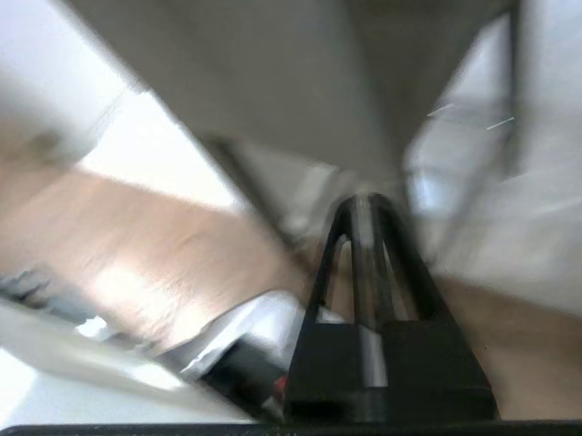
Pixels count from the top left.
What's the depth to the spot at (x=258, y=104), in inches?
13.7 in.

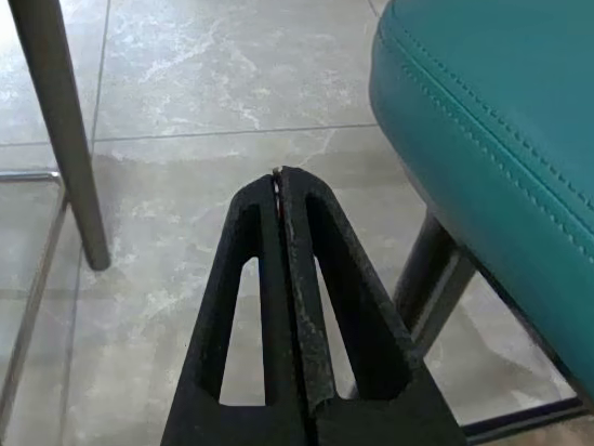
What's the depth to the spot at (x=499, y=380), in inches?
35.3 in.

